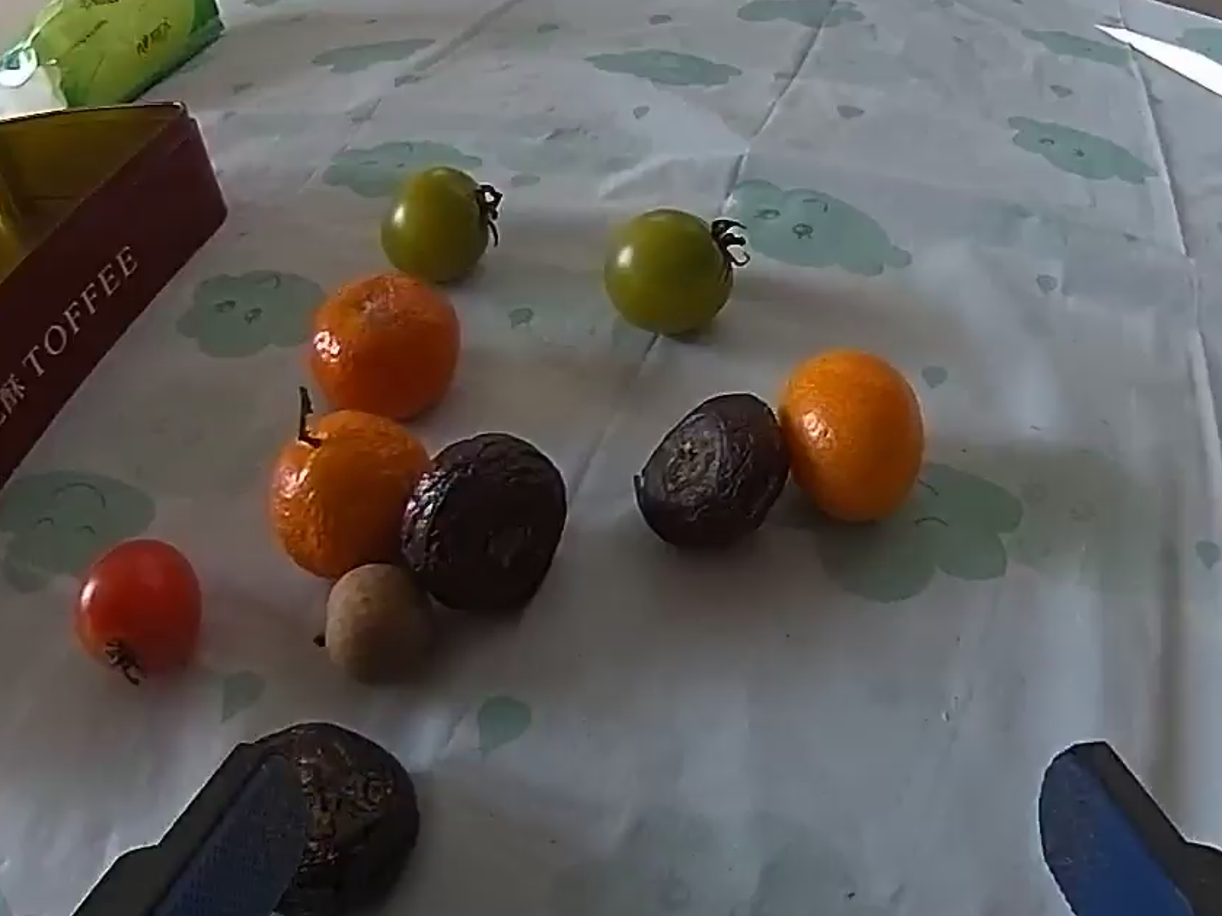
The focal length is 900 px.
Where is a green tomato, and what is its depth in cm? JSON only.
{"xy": [667, 264], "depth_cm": 23.8}
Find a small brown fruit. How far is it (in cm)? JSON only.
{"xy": [376, 612], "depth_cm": 17.8}
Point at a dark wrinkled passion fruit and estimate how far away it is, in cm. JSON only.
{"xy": [708, 487], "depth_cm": 19.6}
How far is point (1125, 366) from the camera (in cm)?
24.9
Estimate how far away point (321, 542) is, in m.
0.19
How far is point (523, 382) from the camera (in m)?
0.25
